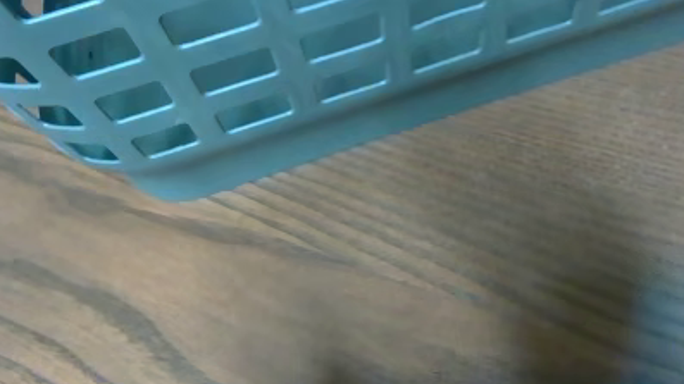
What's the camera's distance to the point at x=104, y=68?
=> 6.9 in
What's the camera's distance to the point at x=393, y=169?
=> 9.4 in
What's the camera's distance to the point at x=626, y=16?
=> 8.3 in
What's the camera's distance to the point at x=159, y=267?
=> 9.1 in
